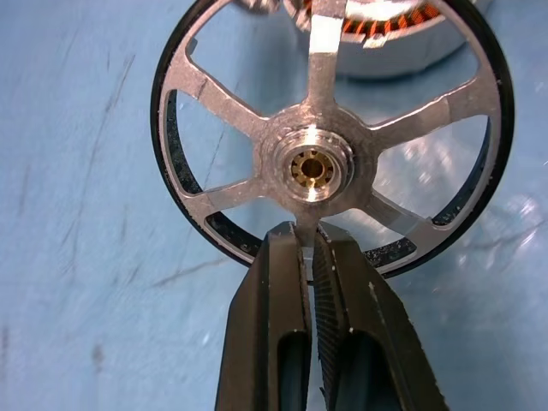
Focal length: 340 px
1. When you look at this photo, can you tell me which of the two, the spot at pixel column 95, row 198 or the spot at pixel column 501, row 306, is positioned farther away from the camera that took it?
the spot at pixel column 95, row 198
2. When you look at this photo, can you tell me which of the two, the spot at pixel column 164, row 348 or the spot at pixel column 372, row 178, is positioned farther away from the camera that took it?
the spot at pixel column 164, row 348
3. When you look at this photo, can you tell me which of the two, the spot at pixel column 18, row 200 or the spot at pixel column 349, row 372, is positioned farther away from the camera that took it?
the spot at pixel column 18, row 200
4. Does the spot at pixel column 203, row 300 fall at a range of less than 4.2 inches from the camera?
no
5. Using depth, how far is the spot at pixel column 95, row 198 from the spot at pixel column 203, row 300? A rough figure will do.
about 4 inches
6. distance from the spot at pixel column 349, row 372 to the spot at pixel column 18, row 200? A rough figure will do.
about 9 inches
